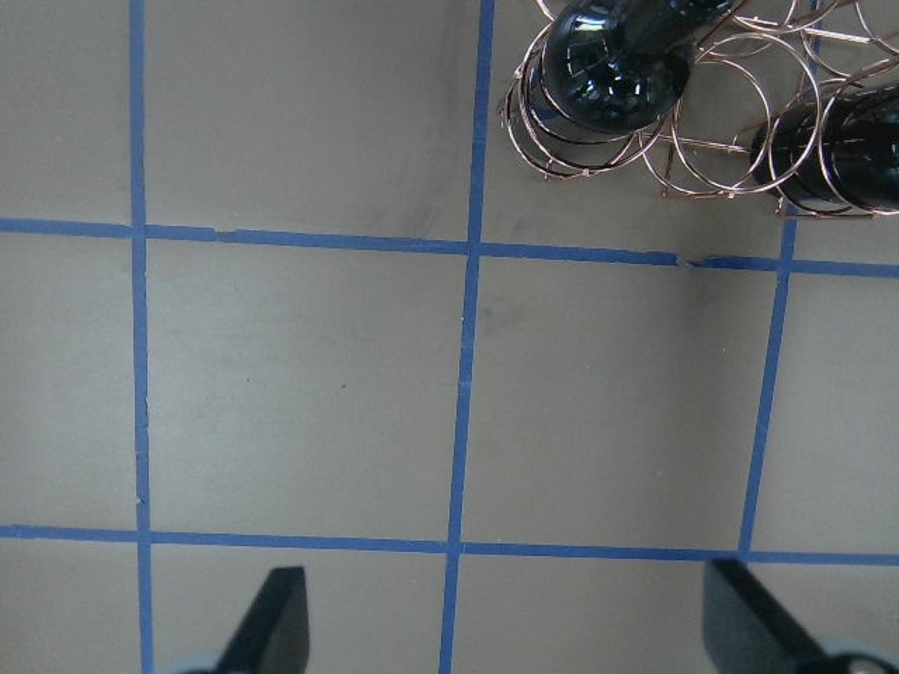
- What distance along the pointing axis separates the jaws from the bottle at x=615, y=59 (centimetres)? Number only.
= 14.0
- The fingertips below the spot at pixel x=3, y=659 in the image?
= no
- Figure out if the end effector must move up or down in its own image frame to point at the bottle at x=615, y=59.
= up
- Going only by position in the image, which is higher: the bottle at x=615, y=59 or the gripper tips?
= the bottle at x=615, y=59
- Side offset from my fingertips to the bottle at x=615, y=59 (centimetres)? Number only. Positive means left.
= -5.9
